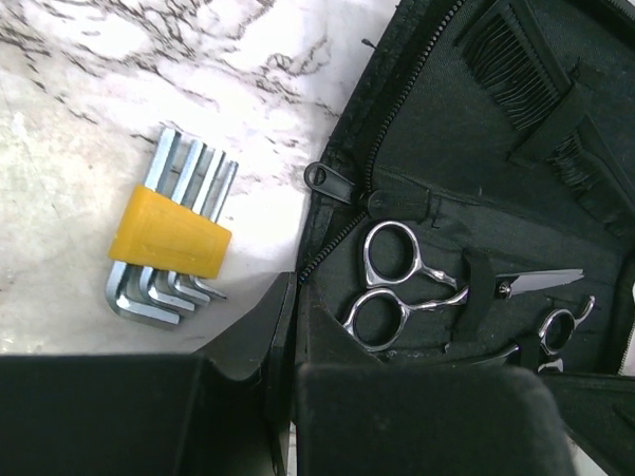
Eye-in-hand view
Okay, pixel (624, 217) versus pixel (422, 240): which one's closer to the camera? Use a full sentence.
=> Checking pixel (624, 217) against pixel (422, 240), the one with less depth is pixel (422, 240).
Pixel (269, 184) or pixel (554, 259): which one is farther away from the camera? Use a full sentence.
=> Ranking pixel (269, 184) and pixel (554, 259) by depth, the farther comes out as pixel (554, 259).
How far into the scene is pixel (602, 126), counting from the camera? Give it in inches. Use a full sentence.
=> From the viewpoint of this photo, pixel (602, 126) is 7.3 in away.
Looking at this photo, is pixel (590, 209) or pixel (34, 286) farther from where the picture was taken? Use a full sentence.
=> Of pixel (590, 209) and pixel (34, 286), the more remote from the camera is pixel (590, 209).
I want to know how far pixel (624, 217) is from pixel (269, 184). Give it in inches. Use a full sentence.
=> The distance from pixel (624, 217) to pixel (269, 184) is 8.0 in.
